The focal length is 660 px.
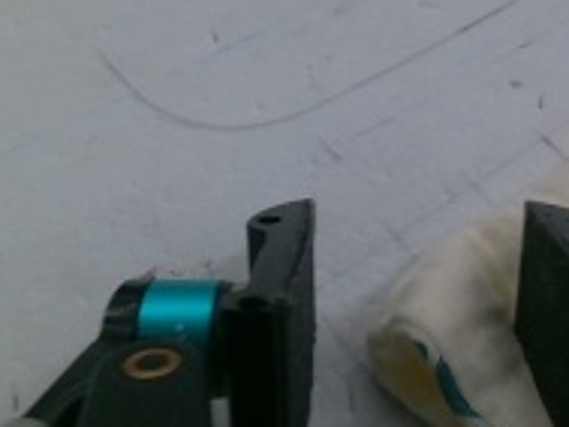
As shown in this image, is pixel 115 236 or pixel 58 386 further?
pixel 115 236

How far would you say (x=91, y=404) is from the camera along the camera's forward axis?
0.064 meters

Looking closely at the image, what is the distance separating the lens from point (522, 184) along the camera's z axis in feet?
0.410

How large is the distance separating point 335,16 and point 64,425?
11.0cm

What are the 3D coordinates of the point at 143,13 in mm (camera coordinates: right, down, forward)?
(-31, -45, 150)

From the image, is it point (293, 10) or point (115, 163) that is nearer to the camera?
point (115, 163)

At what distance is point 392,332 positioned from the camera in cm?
9.7

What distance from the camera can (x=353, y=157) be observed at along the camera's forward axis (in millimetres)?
129

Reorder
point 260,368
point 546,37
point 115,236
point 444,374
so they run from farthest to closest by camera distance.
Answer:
point 546,37 → point 115,236 → point 444,374 → point 260,368

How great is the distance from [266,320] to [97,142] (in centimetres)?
7.6

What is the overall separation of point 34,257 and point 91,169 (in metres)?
0.020

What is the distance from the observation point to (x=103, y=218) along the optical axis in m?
0.124

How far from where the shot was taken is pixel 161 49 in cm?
14.5

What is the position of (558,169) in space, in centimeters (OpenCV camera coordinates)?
(5.5, -0.9, 12.6)

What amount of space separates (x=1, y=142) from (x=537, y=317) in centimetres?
10.4

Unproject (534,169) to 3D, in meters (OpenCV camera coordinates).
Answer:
(0.050, -0.009, 0.127)

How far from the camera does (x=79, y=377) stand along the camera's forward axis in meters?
0.074

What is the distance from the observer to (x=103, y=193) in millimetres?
126

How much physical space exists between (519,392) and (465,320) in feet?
0.041

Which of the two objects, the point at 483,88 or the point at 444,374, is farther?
the point at 483,88

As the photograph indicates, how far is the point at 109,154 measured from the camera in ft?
0.430

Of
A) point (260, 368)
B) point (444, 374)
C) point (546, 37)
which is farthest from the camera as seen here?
point (546, 37)
